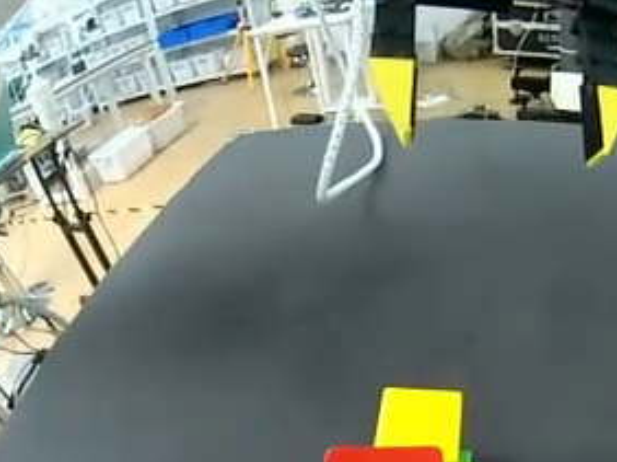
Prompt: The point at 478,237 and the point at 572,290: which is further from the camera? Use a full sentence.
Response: Comparing the point at 572,290 and the point at 478,237, the more distant object is the point at 478,237.

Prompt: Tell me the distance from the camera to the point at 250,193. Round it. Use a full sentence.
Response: The distance from the camera to the point at 250,193 is 53 cm.

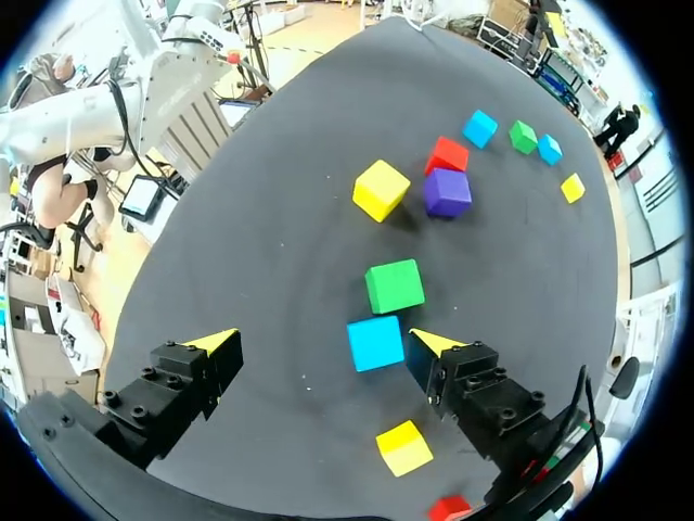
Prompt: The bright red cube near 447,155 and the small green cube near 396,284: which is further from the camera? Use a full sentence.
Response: Comparing the small green cube near 396,284 and the bright red cube near 447,155, the more distant object is the bright red cube.

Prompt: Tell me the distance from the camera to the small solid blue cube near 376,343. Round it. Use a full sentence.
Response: The distance from the camera to the small solid blue cube near 376,343 is 13 cm.

